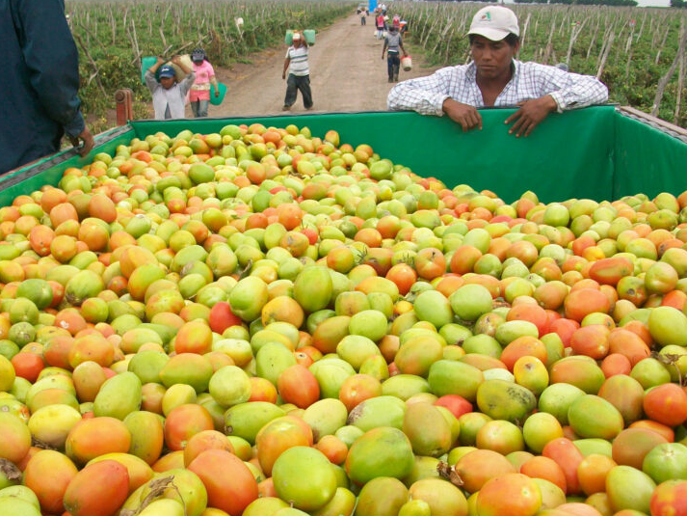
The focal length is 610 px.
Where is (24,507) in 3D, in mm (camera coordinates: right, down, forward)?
(-957, 748, 1795)

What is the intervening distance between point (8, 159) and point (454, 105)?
4118 mm

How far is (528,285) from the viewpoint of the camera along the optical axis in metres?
3.34

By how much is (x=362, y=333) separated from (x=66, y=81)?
344 cm

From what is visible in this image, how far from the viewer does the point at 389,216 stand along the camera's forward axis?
440 centimetres

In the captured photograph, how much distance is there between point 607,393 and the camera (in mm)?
2394

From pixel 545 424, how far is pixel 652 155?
4065 mm

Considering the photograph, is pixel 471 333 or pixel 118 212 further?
pixel 118 212

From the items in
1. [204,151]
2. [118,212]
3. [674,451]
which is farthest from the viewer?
[204,151]

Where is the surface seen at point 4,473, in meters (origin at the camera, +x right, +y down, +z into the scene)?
(-1.14, 0.72, 2.01)

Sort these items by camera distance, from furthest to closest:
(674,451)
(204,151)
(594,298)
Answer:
(204,151), (594,298), (674,451)

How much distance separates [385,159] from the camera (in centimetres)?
643

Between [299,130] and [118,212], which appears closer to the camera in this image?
[118,212]

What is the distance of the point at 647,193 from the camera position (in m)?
5.60

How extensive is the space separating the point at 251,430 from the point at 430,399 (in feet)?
2.40

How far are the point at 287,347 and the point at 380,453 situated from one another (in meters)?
0.93

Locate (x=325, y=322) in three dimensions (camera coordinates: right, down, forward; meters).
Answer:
(-0.09, 0.32, 3.08)

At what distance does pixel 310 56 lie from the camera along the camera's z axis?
130ft

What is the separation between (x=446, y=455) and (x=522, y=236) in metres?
2.03

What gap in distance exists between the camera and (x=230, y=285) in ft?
11.6

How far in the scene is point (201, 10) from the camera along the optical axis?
63.7 metres

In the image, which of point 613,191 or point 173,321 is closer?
point 173,321

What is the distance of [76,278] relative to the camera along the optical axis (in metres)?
3.51
